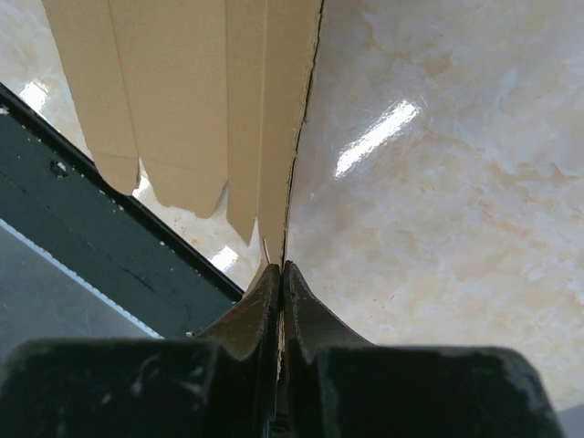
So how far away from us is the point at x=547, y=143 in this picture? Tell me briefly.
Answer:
Looking through the camera, the point at x=547, y=143 is about 27.6 centimeters away.
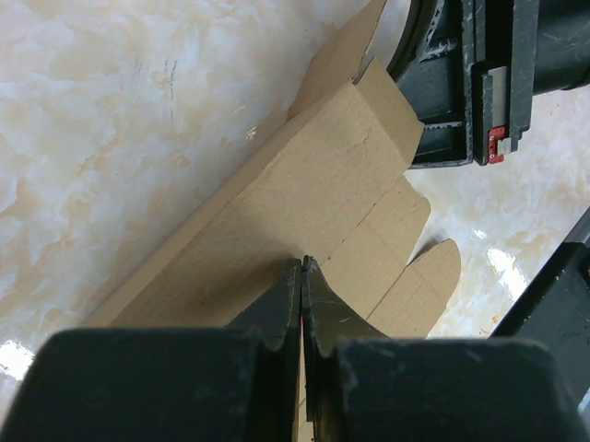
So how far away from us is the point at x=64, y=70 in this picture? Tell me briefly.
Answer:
Looking through the camera, the point at x=64, y=70 is about 19.1 centimeters away.
